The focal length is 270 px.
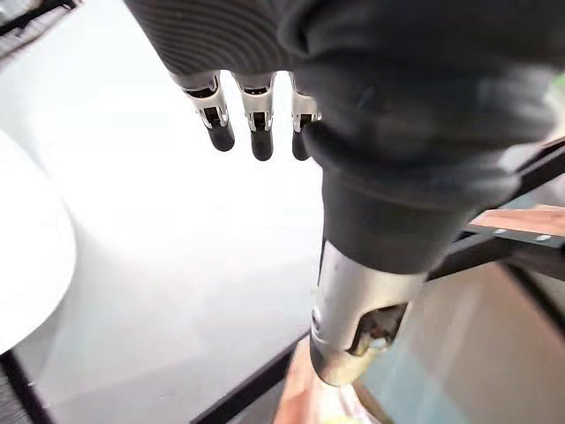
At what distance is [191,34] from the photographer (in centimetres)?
7.4

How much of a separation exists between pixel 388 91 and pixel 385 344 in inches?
2.85

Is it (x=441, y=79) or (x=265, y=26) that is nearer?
(x=441, y=79)

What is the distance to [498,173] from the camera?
0.06 metres

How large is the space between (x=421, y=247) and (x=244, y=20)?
0.235 ft

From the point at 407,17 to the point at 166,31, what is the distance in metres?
0.06

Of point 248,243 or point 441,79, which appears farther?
point 248,243

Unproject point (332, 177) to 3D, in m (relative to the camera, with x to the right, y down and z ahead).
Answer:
(0.010, -0.010, 0.065)

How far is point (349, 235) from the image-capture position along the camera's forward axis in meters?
0.07

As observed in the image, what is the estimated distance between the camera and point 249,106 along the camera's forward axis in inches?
6.12

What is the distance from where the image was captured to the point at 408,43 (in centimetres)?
4.7

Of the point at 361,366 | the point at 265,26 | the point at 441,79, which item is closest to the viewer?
the point at 441,79

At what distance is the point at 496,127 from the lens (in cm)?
4.9

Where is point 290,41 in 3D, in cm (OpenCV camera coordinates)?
(0.0, -4.0, 6.0)

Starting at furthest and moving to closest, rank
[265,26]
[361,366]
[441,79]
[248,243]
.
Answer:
1. [248,243]
2. [361,366]
3. [265,26]
4. [441,79]

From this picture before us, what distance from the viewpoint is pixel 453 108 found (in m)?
0.05

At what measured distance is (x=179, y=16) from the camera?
0.227 ft

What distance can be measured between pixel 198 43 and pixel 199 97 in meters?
0.06

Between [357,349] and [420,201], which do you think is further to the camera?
[357,349]

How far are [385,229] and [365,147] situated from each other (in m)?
0.02

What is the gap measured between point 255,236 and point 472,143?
59.7 cm

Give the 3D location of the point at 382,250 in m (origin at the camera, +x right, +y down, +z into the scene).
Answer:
(0.023, 0.008, 0.067)

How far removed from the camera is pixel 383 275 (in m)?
0.07
